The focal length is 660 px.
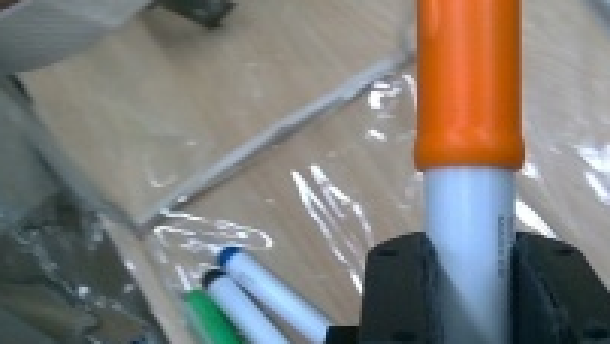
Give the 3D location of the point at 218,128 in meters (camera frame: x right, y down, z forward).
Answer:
(-0.050, -0.026, 0.418)

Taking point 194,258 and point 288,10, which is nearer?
point 194,258

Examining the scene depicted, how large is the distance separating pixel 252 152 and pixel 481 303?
1.006 feet

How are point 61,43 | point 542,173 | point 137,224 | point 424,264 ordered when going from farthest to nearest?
point 137,224, point 542,173, point 61,43, point 424,264

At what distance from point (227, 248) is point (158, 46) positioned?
156 millimetres

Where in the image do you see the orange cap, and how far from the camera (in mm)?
[469,34], 110 mm

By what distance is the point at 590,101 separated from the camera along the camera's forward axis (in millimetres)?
382

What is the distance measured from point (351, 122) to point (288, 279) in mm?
104

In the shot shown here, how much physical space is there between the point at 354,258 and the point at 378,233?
0.064 ft

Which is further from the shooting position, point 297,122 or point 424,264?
point 297,122

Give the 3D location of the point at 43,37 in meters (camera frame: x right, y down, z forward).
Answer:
(-0.087, -0.045, 0.247)

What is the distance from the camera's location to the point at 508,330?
0.103 meters

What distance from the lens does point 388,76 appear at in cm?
41.3

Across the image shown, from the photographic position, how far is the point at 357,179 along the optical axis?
38.4 cm

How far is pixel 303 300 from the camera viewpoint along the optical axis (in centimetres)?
34.6

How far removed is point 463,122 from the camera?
0.348 feet

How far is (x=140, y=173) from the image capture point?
412 mm

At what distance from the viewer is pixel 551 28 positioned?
410mm
